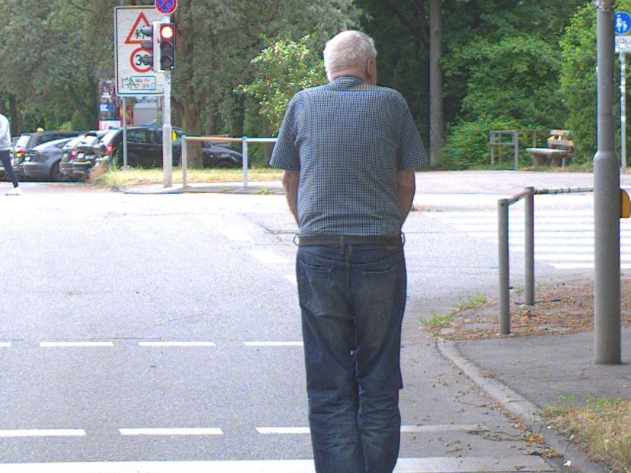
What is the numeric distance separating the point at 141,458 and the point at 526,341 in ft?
20.0

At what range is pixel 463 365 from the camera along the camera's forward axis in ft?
53.9

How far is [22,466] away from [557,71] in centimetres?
5373

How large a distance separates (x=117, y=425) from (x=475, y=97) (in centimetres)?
5515

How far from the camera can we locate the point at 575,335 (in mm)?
17998

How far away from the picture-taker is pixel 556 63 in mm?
63439

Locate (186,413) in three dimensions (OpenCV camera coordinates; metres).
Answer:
(-0.70, 0.96, 13.71)

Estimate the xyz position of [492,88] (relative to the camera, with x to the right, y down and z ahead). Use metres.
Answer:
(4.48, -3.76, 64.17)

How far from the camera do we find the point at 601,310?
2019 centimetres

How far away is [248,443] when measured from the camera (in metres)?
12.5

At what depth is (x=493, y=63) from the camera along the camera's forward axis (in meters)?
64.6

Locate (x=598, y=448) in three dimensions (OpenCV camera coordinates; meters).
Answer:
(1.29, 0.96, 11.51)

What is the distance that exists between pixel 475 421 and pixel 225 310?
7104 millimetres

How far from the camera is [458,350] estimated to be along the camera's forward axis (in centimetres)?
1741

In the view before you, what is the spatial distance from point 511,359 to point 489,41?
49.0m

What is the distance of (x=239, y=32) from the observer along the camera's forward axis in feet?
187

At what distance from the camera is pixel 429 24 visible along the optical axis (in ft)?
220
